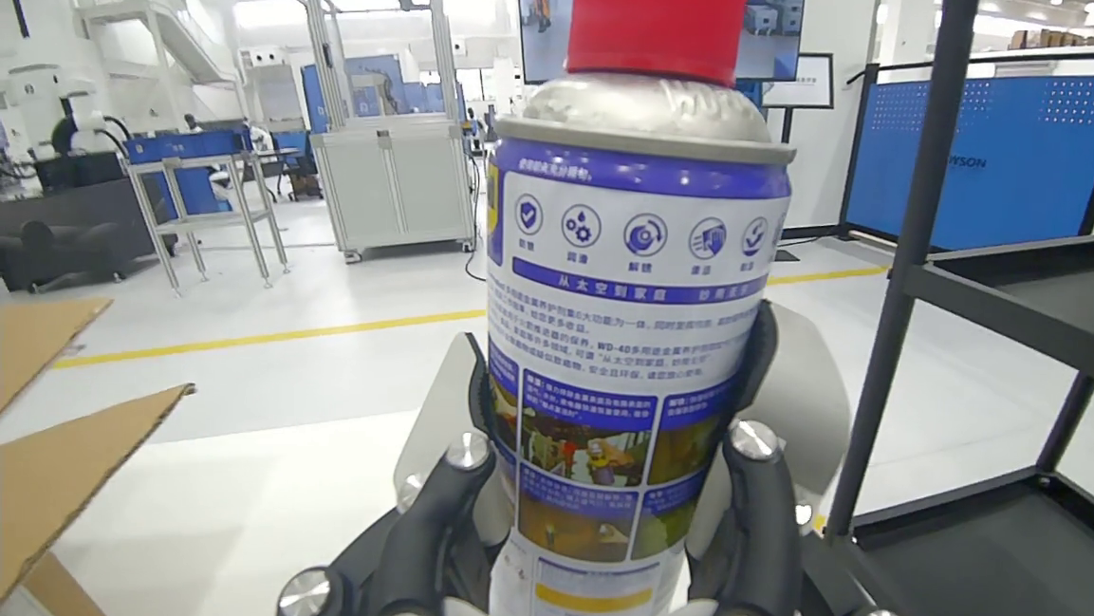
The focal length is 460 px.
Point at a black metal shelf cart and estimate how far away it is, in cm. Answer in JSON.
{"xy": [1073, 330], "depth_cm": 27.1}
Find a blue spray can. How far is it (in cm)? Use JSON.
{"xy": [630, 302], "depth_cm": 7.7}
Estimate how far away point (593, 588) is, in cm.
11.0
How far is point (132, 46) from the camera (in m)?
3.688
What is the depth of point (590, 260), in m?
0.075
